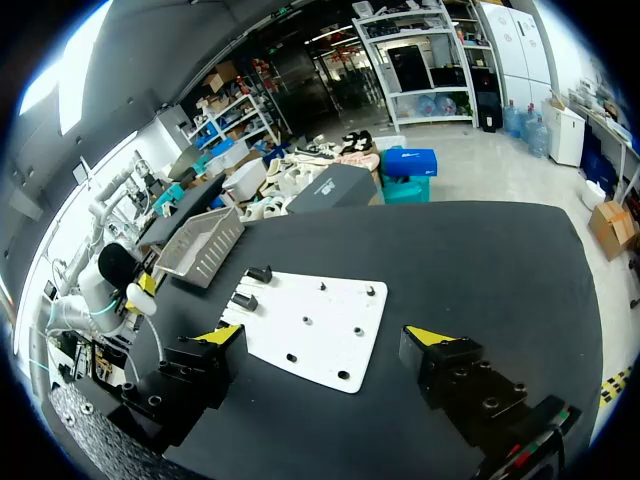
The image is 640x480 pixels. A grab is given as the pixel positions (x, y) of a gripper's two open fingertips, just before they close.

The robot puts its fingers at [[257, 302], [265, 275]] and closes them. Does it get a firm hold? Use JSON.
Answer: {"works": false, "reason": "finger_hits_object"}

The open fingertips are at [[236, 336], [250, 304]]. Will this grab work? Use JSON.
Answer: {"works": false, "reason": "finger_hits_object"}

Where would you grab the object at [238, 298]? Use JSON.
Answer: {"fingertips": [[248, 316], [249, 293]]}

